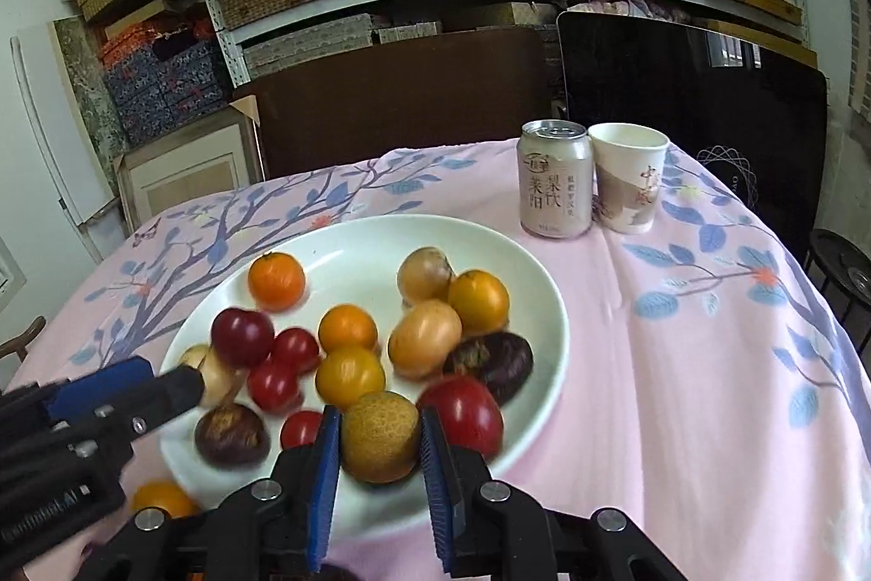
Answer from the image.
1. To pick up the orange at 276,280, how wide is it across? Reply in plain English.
My estimate is 0.044 m.
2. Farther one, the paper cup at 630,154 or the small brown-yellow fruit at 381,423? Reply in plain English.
My answer is the paper cup.
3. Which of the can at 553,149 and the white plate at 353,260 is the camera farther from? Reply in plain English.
It's the white plate.
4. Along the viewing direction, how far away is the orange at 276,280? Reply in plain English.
About 0.280 m.
